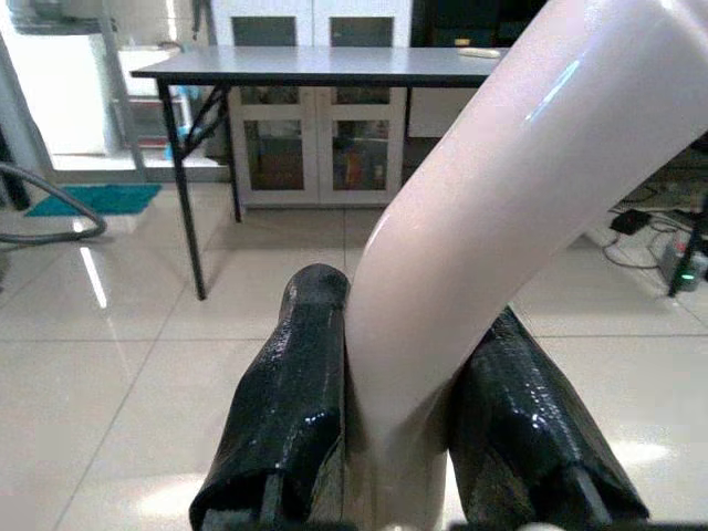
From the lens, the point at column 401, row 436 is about 6.8 centimetres away.
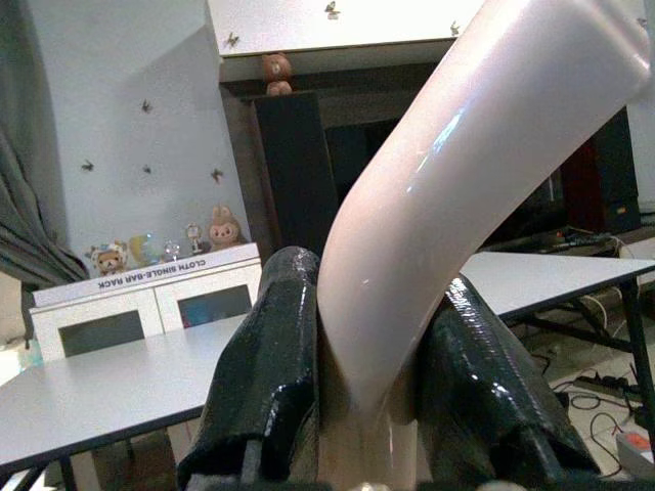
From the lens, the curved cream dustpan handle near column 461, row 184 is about 5.9 centimetres away.
